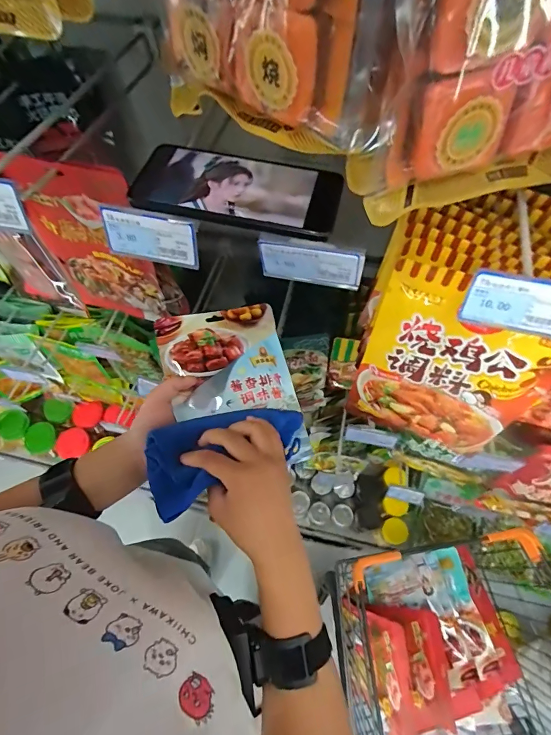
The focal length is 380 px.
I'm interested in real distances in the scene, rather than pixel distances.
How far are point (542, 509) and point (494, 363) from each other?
1.830 ft

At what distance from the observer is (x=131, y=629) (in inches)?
9.02

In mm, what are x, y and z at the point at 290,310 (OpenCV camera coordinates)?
(32, -122, 810)

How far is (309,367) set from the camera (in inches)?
31.50

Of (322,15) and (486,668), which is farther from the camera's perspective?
(486,668)

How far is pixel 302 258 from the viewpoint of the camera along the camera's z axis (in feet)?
0.989

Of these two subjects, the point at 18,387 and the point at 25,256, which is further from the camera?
the point at 18,387

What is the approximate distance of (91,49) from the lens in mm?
544

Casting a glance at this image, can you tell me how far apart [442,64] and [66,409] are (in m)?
1.405

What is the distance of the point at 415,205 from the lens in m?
0.271

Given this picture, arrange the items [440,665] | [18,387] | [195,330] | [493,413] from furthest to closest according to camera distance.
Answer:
[18,387]
[440,665]
[195,330]
[493,413]

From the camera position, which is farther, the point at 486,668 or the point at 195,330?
the point at 486,668

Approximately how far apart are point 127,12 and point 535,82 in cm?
54.7

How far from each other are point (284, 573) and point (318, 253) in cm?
27.0

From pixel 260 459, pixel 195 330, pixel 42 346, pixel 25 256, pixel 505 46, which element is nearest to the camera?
pixel 505 46

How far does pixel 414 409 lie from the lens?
46.1 cm

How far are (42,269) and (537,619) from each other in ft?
5.797

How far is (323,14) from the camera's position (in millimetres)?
210

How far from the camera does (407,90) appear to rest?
234 mm

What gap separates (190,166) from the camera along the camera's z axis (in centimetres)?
33.0

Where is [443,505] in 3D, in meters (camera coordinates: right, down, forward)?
(0.505, 0.413, 1.146)

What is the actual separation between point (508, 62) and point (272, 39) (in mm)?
133

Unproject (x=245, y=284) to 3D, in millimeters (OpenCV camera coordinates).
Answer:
(-70, -192, 888)
